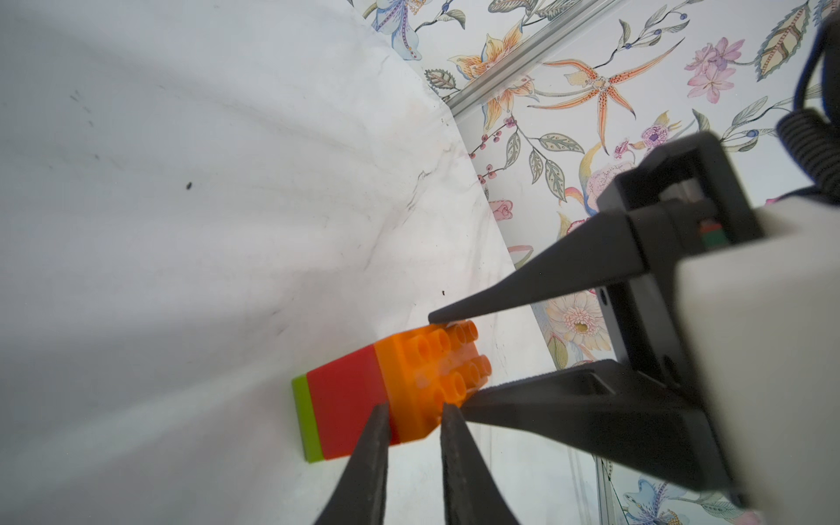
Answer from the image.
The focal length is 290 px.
Need to move the gripper away from the green brick at (x=313, y=454) — which way sideways should it go?
=> right
Which vertical direction in the image should the gripper move in to avoid contact with the green brick at (x=313, y=454)?
=> up
does the orange lego brick at (x=433, y=367) sit more than 3 centimeters away from the gripper's straight-ahead line? (yes/no)
=> no
